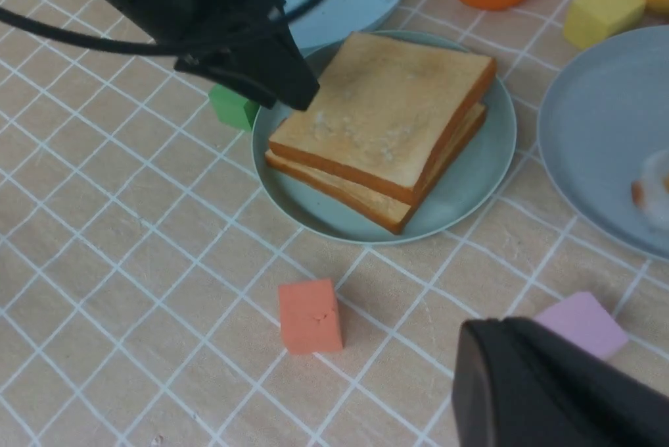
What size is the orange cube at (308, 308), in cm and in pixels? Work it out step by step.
Actual size ≈ 4.4 cm
Endpoints: (305, 282), (313, 352)
Apparent size = √((313 - 305)² + (352 - 282)²) = 70 px
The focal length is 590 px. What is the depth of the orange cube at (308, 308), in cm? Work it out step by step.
Distance from the camera = focal length × actual size / apparent size = 590 × 4.4 / 70 = 37.1 cm
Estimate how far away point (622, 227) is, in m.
0.38
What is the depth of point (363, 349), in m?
0.38
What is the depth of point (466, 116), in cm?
42.3
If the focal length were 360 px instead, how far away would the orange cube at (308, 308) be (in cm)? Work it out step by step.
Distance from the camera = focal length × actual size / apparent size = 360 × 4.4 / 70 = 22.6 cm
